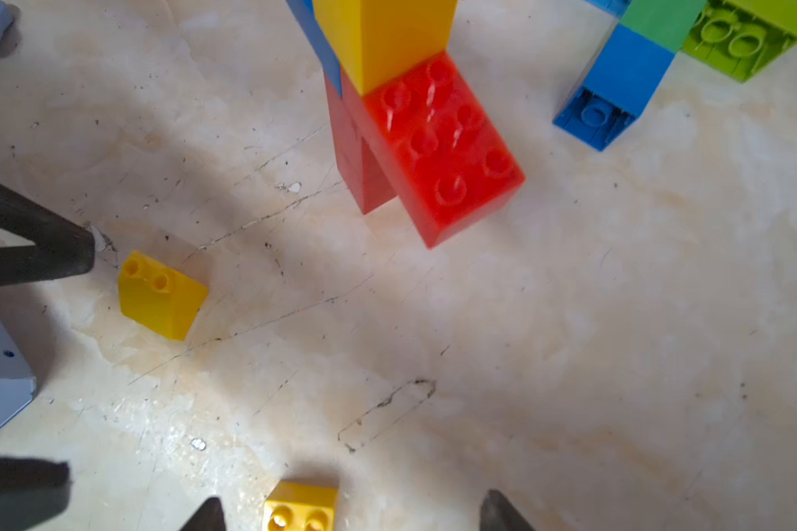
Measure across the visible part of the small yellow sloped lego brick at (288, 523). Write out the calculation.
Real size ≈ 3.1 cm
Opposite edges: (262, 520), (333, 530)
Size in pixels = sqrt((333 - 262)^2 + (530 - 520)^2) = 72 px
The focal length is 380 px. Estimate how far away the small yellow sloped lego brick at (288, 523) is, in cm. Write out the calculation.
Distance = focal length * real size / size in pixels = 380 * 3.1 / 72 = 16.4 cm
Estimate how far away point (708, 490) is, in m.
0.19
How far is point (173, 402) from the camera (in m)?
0.20
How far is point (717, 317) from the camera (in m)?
0.20
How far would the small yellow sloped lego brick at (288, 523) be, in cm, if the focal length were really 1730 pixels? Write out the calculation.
Distance = focal length * real size / size in pixels = 1730 * 3.1 / 72 = 74.5 cm
